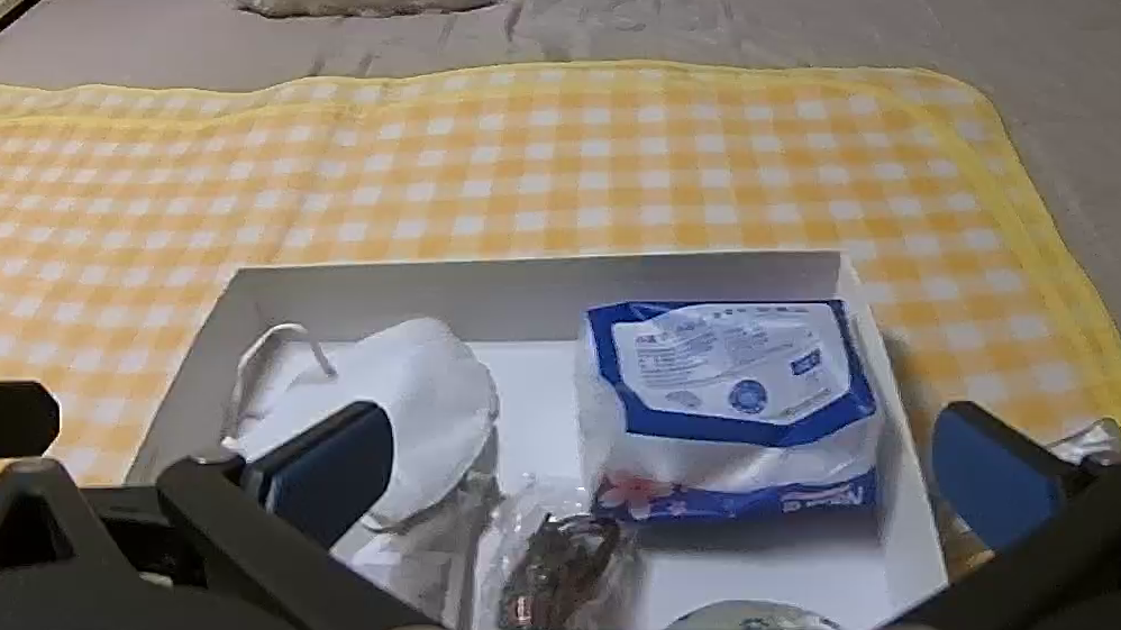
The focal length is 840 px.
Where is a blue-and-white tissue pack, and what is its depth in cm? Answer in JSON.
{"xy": [710, 412], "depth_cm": 31.9}
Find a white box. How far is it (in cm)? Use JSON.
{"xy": [854, 569], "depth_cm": 30.6}
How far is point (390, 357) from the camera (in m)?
0.377
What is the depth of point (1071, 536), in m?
0.070
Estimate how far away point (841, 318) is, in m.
0.346
